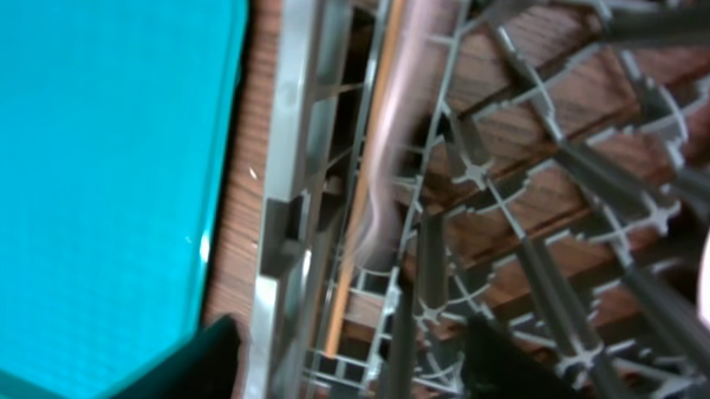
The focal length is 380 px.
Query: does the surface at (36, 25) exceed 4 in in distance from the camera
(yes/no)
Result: yes
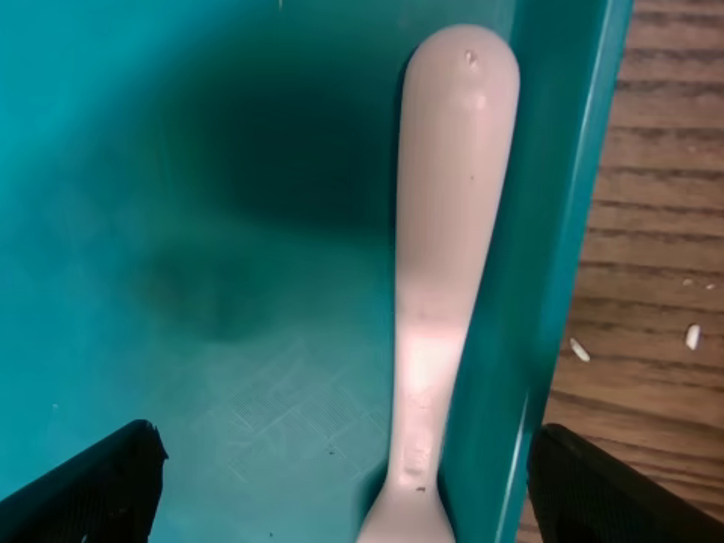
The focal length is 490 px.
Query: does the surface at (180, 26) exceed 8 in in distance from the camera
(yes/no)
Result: no
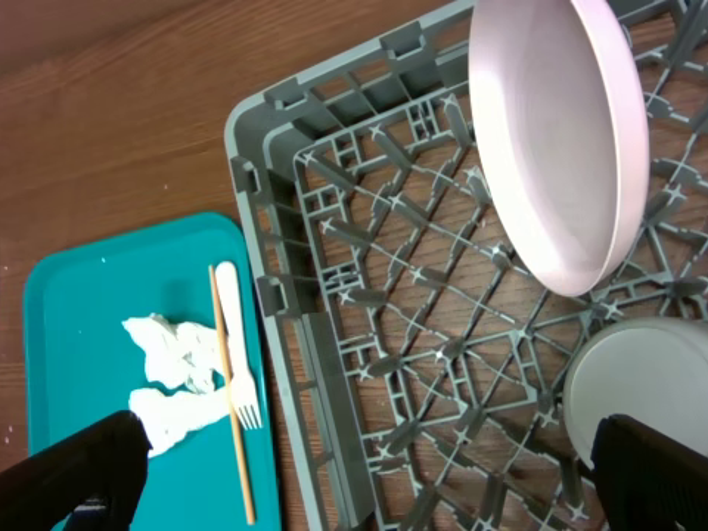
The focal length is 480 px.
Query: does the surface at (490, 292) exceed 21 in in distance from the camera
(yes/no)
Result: no
